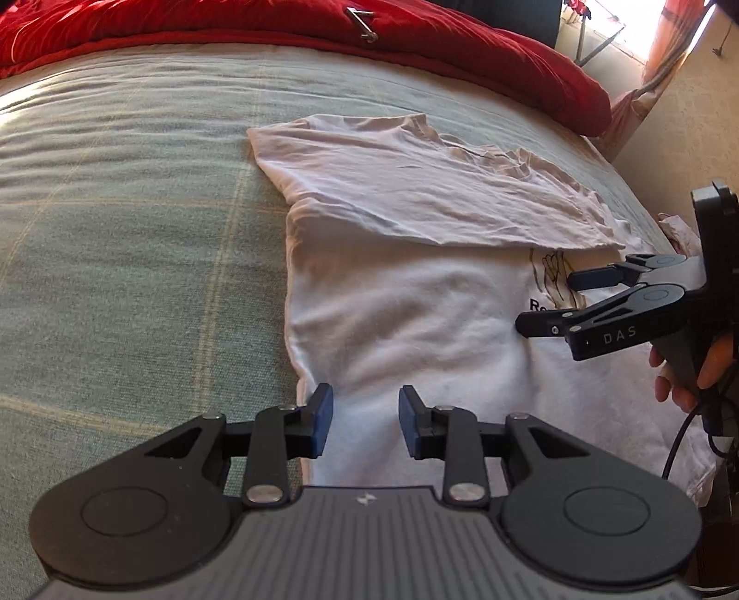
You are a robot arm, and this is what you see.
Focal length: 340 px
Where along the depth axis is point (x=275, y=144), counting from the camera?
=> ~26.3 centimeters
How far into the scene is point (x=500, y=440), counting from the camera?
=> ~9.0 centimeters
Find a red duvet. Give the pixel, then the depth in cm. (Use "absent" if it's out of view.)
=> (x=462, y=51), 56.0 centimeters
